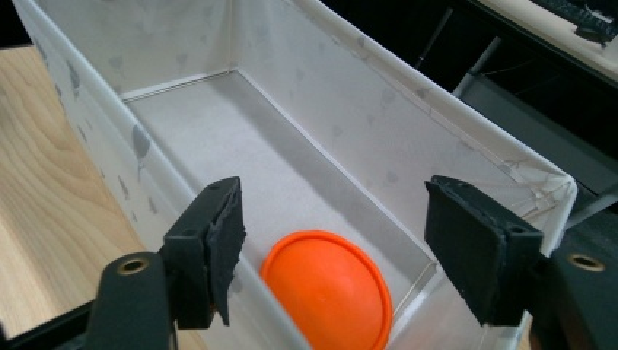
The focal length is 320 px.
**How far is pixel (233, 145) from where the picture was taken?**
Approximately 17.5 in

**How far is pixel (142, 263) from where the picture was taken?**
Approximately 2.5 in

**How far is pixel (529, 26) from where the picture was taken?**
Approximately 35.4 in

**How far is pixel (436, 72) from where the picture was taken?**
Approximately 76.1 in

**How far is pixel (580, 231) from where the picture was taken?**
Approximately 60.1 in

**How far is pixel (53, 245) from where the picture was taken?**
Approximately 12.1 in

